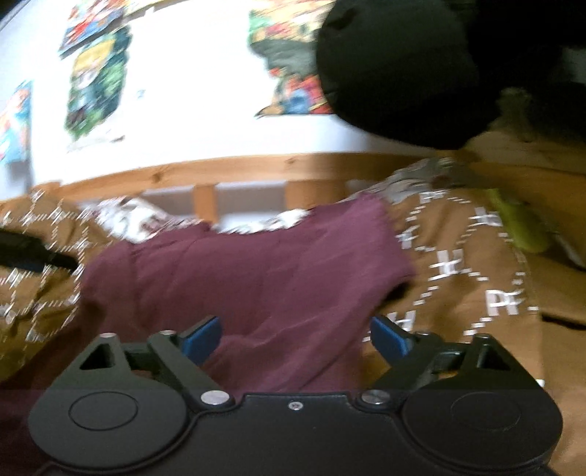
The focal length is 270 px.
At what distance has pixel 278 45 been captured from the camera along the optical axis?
0.482 meters

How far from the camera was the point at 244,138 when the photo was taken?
0.554 meters

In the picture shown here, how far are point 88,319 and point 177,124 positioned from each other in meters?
0.479

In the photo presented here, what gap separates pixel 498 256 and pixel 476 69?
189 mm

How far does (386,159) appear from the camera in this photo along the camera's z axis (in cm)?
49.1

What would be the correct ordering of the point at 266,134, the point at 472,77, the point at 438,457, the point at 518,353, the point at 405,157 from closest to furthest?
the point at 438,457 → the point at 518,353 → the point at 472,77 → the point at 405,157 → the point at 266,134

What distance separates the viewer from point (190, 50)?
0.488 metres

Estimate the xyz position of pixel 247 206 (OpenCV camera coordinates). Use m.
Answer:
(-0.103, -0.094, 0.558)

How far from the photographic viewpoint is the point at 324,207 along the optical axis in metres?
0.436

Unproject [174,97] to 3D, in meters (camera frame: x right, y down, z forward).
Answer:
(-0.291, -0.366, 0.527)

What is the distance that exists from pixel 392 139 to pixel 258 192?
1.004ft

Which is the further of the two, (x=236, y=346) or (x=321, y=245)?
(x=321, y=245)

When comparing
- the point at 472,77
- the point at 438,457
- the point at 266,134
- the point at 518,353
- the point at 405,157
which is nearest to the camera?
the point at 438,457

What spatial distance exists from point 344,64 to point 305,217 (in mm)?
272

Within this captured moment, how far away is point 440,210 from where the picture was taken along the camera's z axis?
10.30 inches

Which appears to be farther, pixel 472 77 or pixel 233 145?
pixel 233 145

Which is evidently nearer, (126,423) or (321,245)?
(126,423)

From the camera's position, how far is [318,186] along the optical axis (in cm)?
51.3

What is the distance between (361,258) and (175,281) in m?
0.219

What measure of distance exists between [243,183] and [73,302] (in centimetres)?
38.9

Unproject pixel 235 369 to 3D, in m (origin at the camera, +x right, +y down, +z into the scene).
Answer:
(-0.049, 0.094, 0.201)

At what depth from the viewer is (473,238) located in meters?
0.222

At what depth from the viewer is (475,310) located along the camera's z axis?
16.8cm
